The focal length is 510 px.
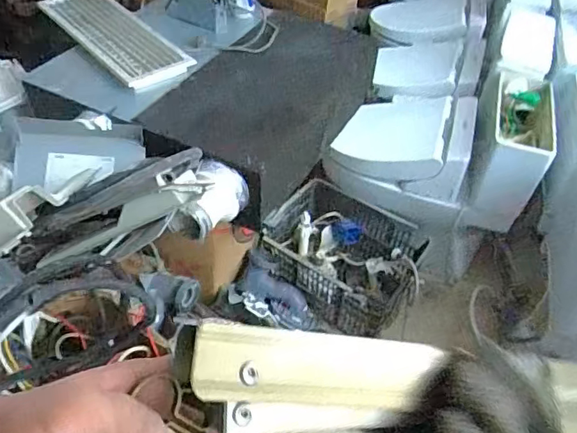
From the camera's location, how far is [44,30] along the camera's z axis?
216.4 cm

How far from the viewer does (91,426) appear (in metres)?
0.28

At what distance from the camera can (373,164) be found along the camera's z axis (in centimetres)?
172.0

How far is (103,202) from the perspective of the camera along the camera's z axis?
1094mm

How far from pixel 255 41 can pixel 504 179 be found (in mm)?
921

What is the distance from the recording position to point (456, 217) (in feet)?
5.66

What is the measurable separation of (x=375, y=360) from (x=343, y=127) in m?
1.61

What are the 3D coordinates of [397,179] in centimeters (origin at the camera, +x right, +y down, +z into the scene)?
(36.7, -12.6, 171.6)

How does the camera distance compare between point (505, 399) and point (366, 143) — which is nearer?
point (505, 399)

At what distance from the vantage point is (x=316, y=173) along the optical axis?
1.79m

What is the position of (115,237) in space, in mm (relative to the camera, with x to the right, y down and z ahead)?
(-404, 49, 1190)

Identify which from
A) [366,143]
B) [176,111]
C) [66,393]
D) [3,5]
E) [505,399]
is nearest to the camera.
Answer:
[66,393]

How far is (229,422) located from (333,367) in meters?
0.08

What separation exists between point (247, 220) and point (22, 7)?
1.43 m

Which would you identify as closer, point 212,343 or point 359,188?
point 212,343

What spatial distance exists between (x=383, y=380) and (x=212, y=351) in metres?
0.12

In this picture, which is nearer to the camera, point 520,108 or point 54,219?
point 54,219

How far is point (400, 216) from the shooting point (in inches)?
70.49

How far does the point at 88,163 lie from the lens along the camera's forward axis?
4.667 feet

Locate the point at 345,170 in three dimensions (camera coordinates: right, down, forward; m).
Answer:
(0.197, -0.157, 1.756)

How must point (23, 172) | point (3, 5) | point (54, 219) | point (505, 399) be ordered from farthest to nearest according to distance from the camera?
point (3, 5)
point (23, 172)
point (54, 219)
point (505, 399)

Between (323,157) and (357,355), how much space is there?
4.704ft

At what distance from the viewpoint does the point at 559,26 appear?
1.98 meters
